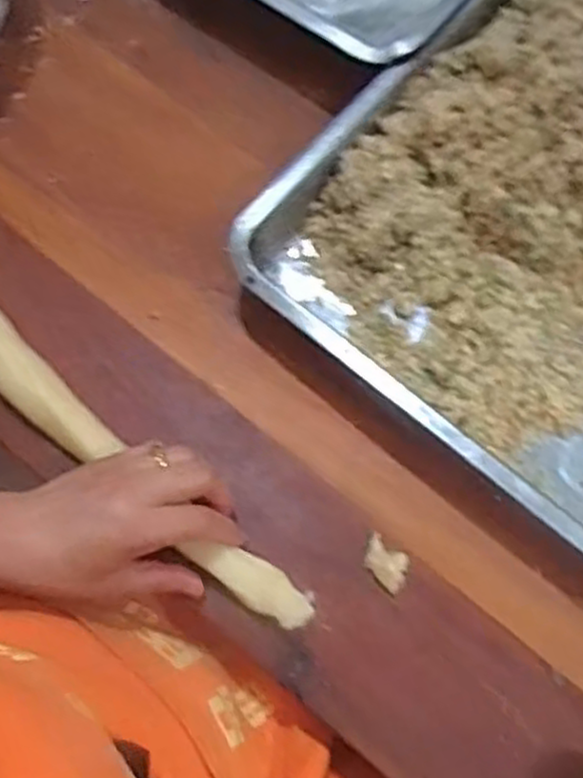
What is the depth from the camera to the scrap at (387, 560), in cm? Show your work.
Edges: (365, 551), (406, 581)
Actual span parallel to the image plane ≈ 3.4 cm
Span in pixels = sqrt((406 - 365)^2 + (581 - 551)^2) = 51 px
Focal length ≈ 760 px
Distance = focal length * actual span / span in pixels = 760 * 3.4 / 51 = 50.7 cm
